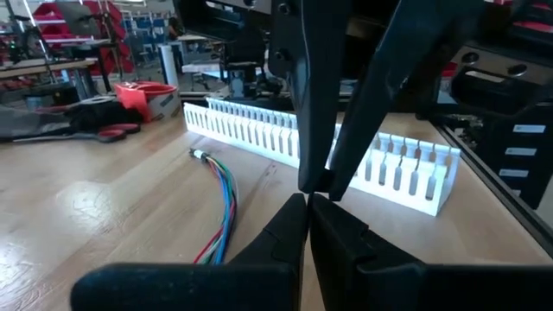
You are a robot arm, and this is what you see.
Estimate how far from the lens the spot at pixel (105, 217) is.
26.1 cm.
Distance from camera: which is greater, the spot at pixel (438, 100) or the spot at pixel (130, 47)?
The spot at pixel (130, 47).
Is the spot at pixel (202, 161) nearer than 20 cm to the camera or not? Answer yes or no.
No.
The spot at pixel (308, 263): more than 46 cm from the lens or not? Answer yes or no.
No.
Work out how far the spot at pixel (230, 214) is from the camera's viewpoint.
24.9 cm.
Check whether the distance from the camera to the spot at pixel (529, 167) exceeds 37 cm. Answer yes or no.
Yes.
